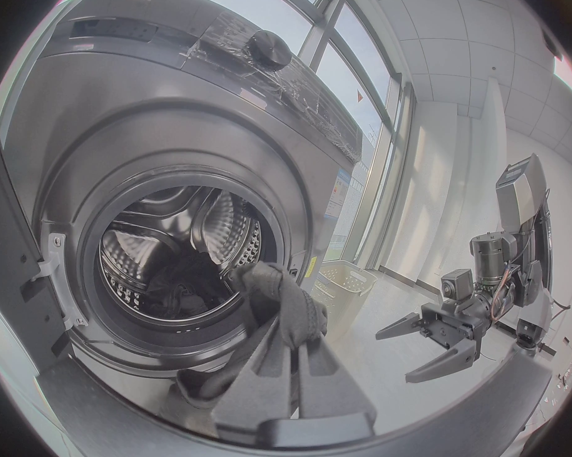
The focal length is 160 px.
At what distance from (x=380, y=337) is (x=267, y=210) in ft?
0.847

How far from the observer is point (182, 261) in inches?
16.66

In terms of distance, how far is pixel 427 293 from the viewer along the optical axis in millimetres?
1721

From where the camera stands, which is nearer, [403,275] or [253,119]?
[253,119]

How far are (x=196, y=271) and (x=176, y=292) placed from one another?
0.375 ft

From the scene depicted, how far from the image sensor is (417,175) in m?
1.809

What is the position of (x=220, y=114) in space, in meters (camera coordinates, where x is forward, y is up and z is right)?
(0.150, 0.127, -0.074)

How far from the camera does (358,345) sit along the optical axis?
70.0 centimetres

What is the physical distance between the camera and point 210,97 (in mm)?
132

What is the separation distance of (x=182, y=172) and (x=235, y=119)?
86mm

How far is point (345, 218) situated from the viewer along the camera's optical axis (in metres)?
1.812

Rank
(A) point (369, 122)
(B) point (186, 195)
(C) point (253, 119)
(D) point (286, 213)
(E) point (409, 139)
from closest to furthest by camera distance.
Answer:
1. (C) point (253, 119)
2. (D) point (286, 213)
3. (B) point (186, 195)
4. (A) point (369, 122)
5. (E) point (409, 139)

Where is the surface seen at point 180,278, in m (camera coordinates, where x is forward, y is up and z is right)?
(0.388, -0.135, -0.289)

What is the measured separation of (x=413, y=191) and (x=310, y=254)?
7.821 ft

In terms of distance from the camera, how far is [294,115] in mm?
199

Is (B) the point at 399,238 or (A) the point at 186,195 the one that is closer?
(A) the point at 186,195

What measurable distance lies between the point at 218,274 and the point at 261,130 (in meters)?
0.420

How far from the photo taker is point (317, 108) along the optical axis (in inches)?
8.47

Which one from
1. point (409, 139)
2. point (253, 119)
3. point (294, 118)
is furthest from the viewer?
point (409, 139)

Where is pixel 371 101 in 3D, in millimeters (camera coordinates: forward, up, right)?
(1370, 1429, 940)

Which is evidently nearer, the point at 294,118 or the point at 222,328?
the point at 294,118

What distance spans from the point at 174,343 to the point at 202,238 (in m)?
0.301

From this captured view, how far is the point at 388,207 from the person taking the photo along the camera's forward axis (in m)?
1.949
